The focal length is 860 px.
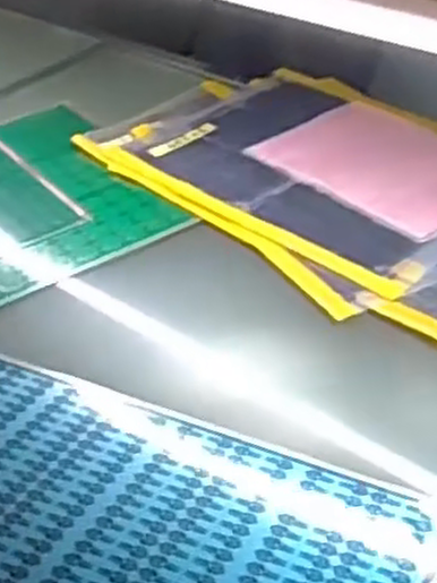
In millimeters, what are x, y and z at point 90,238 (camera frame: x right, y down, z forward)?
(-154, -61, 1032)

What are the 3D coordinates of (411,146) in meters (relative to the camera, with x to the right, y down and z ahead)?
(0.249, -0.183, 1.185)

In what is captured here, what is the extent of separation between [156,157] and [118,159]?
53 millimetres

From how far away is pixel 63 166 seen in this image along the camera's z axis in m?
1.19

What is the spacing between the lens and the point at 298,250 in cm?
101.6

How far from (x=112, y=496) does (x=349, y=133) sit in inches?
27.24

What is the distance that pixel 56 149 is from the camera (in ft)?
4.02

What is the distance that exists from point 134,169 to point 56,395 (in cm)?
45.0

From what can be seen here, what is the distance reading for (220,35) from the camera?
1461 millimetres

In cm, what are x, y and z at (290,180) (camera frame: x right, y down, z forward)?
(8.9, -13.7, 113.5)

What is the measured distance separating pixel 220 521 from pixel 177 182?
1.876 ft

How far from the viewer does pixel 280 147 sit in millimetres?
1192

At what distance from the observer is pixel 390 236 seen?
1.03 m

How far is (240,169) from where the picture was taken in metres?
1.16

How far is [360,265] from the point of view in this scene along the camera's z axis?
99.1cm

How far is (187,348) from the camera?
1216mm

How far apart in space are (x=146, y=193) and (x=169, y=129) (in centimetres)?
14.5

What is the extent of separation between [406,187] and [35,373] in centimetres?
52.9
